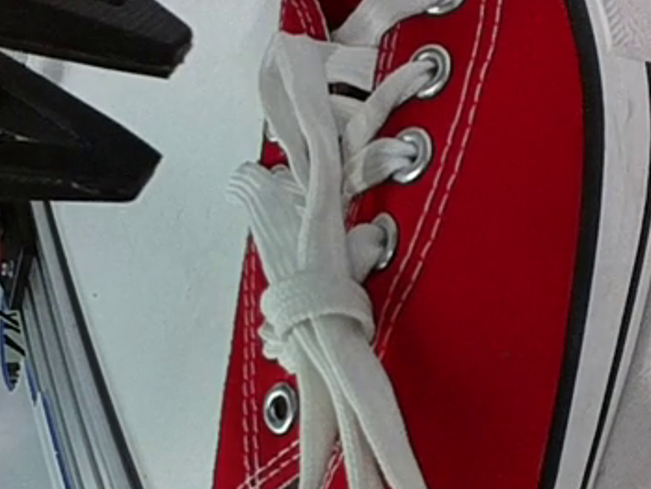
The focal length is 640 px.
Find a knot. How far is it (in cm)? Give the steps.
Pixel: (309, 296)
Endpoints: (264, 323), (368, 297)
Span in the image = √((368 - 264)² + (323 - 297)²) = 107 px
Physical span ≈ 1.8 cm
Depth = focal length · physical span / span in the image = 640 · 1.8 / 107 = 10.8 cm
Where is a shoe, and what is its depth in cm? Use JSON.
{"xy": [454, 192], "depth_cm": 9.9}
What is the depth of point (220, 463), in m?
0.132
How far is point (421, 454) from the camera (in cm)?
10.2
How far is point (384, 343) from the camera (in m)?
0.105
